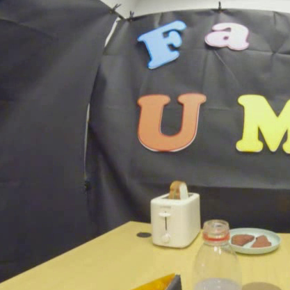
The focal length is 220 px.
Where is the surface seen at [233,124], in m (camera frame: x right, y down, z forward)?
(0.379, -0.109, 0.931)

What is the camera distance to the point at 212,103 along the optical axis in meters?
0.99

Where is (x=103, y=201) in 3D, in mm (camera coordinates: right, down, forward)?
(-230, 314, 1113)

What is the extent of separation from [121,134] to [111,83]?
1.122ft

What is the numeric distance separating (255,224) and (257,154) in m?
0.36

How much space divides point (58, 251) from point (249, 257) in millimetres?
872

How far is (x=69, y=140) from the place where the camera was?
1073mm

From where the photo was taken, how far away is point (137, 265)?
1.737ft

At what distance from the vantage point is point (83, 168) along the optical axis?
1.14 m

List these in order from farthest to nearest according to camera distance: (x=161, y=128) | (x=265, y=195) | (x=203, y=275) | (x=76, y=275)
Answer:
(x=161, y=128) > (x=265, y=195) > (x=76, y=275) > (x=203, y=275)

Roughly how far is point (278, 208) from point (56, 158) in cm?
104.4

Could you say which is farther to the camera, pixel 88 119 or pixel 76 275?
pixel 88 119

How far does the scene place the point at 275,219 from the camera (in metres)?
0.77

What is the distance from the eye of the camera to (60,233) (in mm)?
951

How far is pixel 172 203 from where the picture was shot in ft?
2.19

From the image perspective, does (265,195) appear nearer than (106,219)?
Yes

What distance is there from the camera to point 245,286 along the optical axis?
1.143 ft
